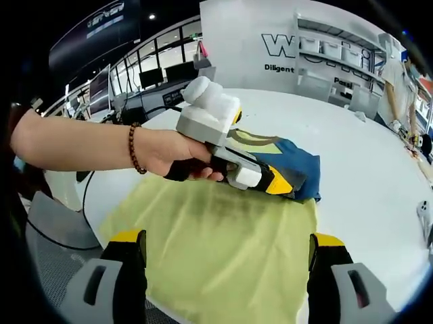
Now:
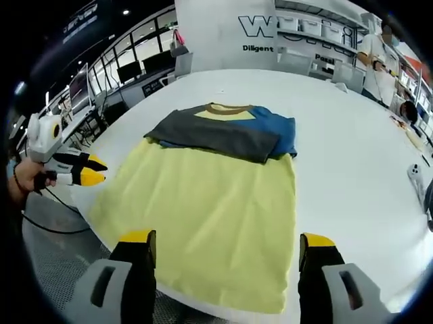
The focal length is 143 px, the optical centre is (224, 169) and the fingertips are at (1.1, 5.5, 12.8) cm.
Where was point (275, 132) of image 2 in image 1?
[301, 172]
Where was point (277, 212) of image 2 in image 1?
[296, 259]
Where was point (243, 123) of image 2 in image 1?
[270, 158]
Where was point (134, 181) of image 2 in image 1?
[152, 205]
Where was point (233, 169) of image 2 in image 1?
[259, 209]
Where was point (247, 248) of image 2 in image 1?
[265, 291]
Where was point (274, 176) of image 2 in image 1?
[297, 221]
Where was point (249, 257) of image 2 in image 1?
[266, 301]
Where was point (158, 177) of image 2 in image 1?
[180, 206]
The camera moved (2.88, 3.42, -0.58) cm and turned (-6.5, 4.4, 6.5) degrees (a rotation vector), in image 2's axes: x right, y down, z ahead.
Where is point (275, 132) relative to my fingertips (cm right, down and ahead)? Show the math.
Same point in image 1: (301, 172)
Lens distortion: too large to triangulate
Depth ~ 27.0 cm
Right of the camera ~ 10.3 cm
Down from the camera ~ -7.4 cm
From the fingertips = (right, down, depth) - fingertips = (10.3, -7.4, 27.0) - (1.1, 5.5, 12.8) = (9.2, -12.9, 14.2) cm
Between the fingers? no
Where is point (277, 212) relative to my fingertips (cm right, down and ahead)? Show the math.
Same point in image 1: (296, 259)
Lens distortion: too large to triangulate
Depth ~ 17.1 cm
Right of the camera ~ 6.9 cm
Down from the camera ~ 5.7 cm
From the fingertips = (right, down, depth) - fingertips = (6.9, 5.7, 17.1) - (1.1, 5.5, 12.8) = (5.8, 0.2, 4.3) cm
Between the fingers? no
